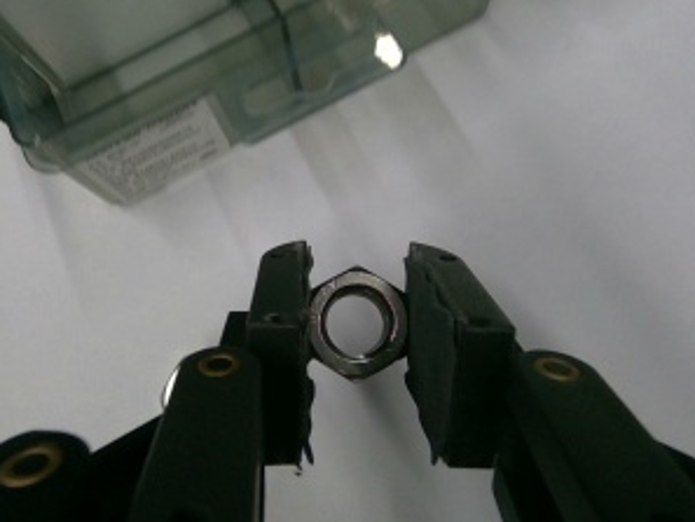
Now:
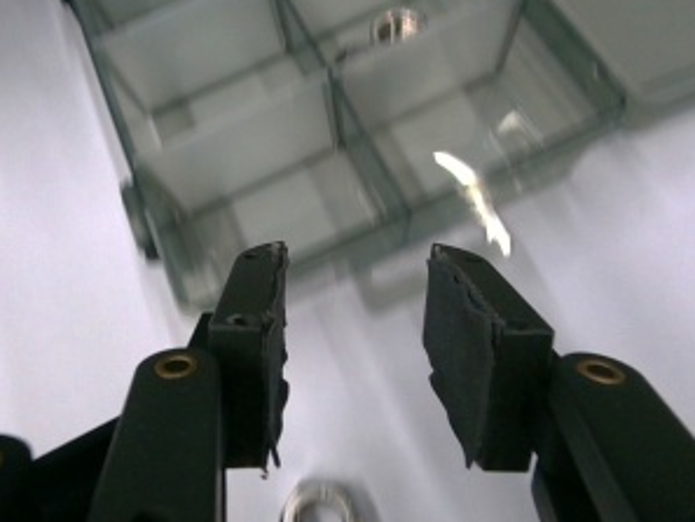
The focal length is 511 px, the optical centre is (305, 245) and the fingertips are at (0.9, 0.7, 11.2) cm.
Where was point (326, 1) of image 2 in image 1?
out of view
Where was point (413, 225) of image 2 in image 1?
[294, 53]
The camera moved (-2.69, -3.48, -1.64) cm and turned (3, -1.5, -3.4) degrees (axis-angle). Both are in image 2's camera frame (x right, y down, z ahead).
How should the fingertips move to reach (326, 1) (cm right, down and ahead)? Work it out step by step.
Match in image 1: out of view, so can't triangulate
Depth by eye ≈ 18.9 cm
Right of the camera = (x - centre x) · depth / focal length = (326 - 305) · 18.9 / 511 = 0.8 cm
Down from the camera = (y - centre y) · depth / focal length = (1 - 245) · 18.9 / 511 = -9.0 cm
From the fingertips = (right, down, depth) - fingertips = (0.8, -9.0, 18.9) - (0.9, 0.7, 11.2) = (-0.1, -9.7, 7.7) cm
Is that point where the fingertips would close? no
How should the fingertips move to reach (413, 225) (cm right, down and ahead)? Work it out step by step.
Match in image 1: (294, 53)
Lens distortion: small
Without the rotation = (294, 53) rotated by (-3, 1.5, 3.4) degrees = (318, 83)
Disparity in y = 83 - 225 = -142 px
Pixels from centre = 83 - 245 = -162 px
Depth = (focal length · move down - pixels from centre · move ahead) / disparity = (511 · (-3.48) - (-162) · (-1.64)) / (-142) = (-1778.28 - 265.68) / (-142) = -2043.96 / (-142) = 14.4 cm
Right of the camera = (x - centre x) · depth / focal length = (413 - 305) · 14.4 / 511 = 3.0 cm
Down from the camera = (y - centre y) · depth / focal length = (225 - 245) · 14.4 / 511 = -0.6 cm
From the fingertips = (right, down, depth) - fingertips = (3.0, -0.6, 14.4) - (0.9, 0.7, 11.2) = (2.1, -1.3, 3.2) cm
Is that point where the fingertips would close? no
